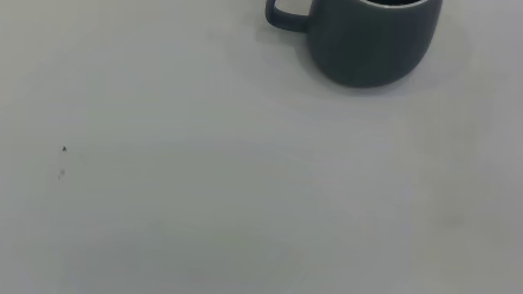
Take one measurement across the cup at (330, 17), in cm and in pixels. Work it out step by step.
True size ≈ 12.9 cm
Endpoints: (267, 17), (437, 17)
Size in the image = 437 - 267 = 170 px
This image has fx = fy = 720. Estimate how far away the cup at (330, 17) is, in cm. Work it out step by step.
Distance from the camera = focal length * true size / size in the image = 720 * 12.9 / 170 = 54.6 cm
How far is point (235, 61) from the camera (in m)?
0.575
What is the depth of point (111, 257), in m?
0.506
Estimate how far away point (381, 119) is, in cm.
54.9
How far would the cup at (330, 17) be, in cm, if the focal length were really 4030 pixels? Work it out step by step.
Distance from the camera = focal length * true size / size in the image = 4030 * 12.9 / 170 = 305.8 cm
